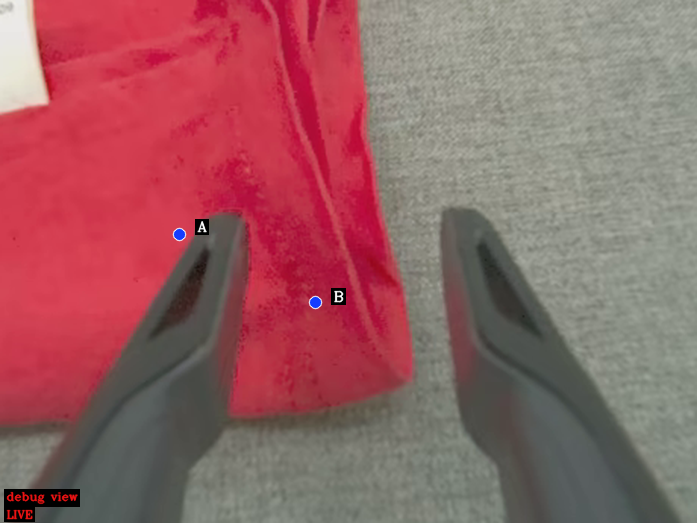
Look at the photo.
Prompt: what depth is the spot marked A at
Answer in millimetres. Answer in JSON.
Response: {"answer_mm": 135}

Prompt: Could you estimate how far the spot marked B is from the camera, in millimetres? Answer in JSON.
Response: {"answer_mm": 125}

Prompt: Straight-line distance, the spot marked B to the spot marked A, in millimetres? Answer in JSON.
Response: {"answer_mm": 29}

